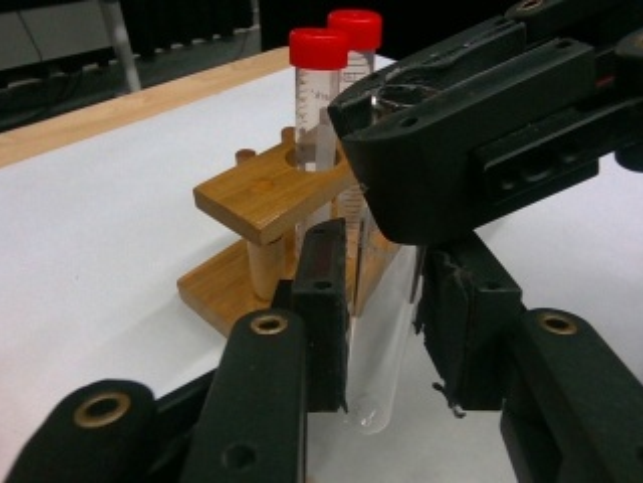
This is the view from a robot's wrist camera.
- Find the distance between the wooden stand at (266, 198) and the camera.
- About 156 millimeters.
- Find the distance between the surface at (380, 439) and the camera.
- About 178 millimeters.
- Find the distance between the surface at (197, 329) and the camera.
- About 219 millimeters.
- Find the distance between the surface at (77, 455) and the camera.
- About 50 millimeters.
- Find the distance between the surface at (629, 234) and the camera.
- About 281 millimeters.
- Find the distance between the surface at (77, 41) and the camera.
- About 1550 millimeters.
